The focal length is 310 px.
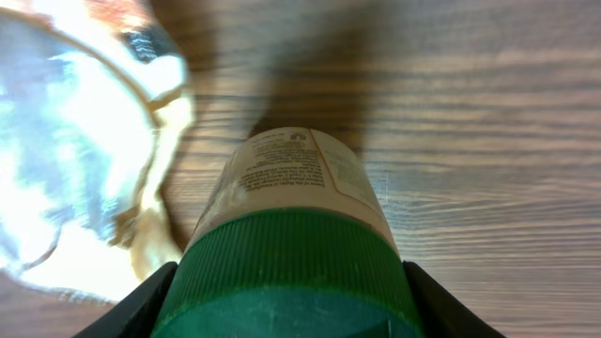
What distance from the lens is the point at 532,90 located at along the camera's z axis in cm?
12.6

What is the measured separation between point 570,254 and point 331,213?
0.556ft

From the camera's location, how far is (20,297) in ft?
0.82

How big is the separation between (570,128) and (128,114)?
0.607 feet

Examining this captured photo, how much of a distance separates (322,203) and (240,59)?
0.286 ft

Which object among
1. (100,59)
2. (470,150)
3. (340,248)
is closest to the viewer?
(340,248)

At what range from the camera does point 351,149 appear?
149 millimetres

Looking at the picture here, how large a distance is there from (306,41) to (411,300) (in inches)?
4.10

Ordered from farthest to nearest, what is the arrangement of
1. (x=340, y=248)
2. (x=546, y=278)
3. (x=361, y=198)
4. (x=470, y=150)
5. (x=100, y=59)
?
(x=546, y=278) → (x=470, y=150) → (x=100, y=59) → (x=361, y=198) → (x=340, y=248)

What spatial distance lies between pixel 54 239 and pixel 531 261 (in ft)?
0.82

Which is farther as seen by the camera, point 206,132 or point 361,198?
point 206,132

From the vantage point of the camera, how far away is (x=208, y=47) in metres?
0.13

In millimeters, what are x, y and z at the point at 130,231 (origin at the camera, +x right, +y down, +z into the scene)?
(-78, 30, 142)

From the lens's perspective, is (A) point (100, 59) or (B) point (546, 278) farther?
(B) point (546, 278)

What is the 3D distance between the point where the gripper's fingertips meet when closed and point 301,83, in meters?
0.08

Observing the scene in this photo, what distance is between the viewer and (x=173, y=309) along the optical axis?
0.06 meters

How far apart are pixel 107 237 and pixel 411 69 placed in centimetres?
15.3

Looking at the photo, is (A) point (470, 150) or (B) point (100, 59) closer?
(B) point (100, 59)

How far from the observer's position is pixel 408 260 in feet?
0.59

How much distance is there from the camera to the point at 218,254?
65mm

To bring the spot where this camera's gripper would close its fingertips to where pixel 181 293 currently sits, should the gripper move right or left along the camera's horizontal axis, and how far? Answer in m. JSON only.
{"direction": "left", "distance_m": 0.024}

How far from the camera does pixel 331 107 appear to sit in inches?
5.52

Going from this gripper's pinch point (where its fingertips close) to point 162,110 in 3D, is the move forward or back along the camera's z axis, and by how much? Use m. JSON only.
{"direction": "forward", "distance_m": 0.027}

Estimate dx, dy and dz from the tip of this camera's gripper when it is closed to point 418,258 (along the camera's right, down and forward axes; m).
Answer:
(0.071, 0.019, 0.083)

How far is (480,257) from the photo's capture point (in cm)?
17.2

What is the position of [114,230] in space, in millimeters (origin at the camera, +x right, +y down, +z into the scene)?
(-82, 28, 134)

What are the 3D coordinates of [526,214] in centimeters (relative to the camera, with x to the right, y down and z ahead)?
(11.7, 2.4, 15.5)
